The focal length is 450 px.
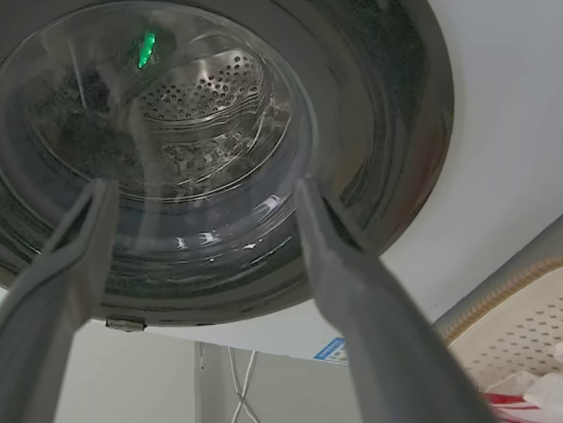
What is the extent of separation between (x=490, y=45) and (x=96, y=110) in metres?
0.348

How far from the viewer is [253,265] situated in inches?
19.85

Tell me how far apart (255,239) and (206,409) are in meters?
1.174

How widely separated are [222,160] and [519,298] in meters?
0.309

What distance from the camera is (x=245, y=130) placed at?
45.5cm

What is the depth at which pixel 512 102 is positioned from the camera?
0.434 metres

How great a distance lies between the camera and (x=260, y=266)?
0.503m

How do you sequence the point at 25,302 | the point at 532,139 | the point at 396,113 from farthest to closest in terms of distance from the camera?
the point at 532,139 → the point at 396,113 → the point at 25,302

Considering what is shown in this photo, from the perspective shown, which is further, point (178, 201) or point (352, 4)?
point (178, 201)

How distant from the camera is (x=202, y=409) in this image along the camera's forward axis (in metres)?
1.500

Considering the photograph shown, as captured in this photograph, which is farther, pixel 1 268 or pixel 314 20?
pixel 1 268

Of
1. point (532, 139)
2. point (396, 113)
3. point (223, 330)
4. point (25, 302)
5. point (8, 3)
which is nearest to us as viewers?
point (25, 302)

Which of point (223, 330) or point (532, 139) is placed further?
point (223, 330)

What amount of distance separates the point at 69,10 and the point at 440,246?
0.468 meters

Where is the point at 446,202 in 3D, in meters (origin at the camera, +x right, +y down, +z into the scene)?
(0.171, -0.012, 0.512)

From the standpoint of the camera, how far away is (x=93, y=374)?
4.194 ft

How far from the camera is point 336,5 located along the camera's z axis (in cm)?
29.9

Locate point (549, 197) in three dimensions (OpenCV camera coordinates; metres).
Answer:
(0.288, -0.017, 0.541)

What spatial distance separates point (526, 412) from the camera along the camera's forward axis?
49.3cm

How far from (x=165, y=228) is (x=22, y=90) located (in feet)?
0.746

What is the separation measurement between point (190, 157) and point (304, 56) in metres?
0.185

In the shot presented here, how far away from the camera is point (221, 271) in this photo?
515mm

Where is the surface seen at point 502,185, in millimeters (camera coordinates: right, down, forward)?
(226, -29, 510)
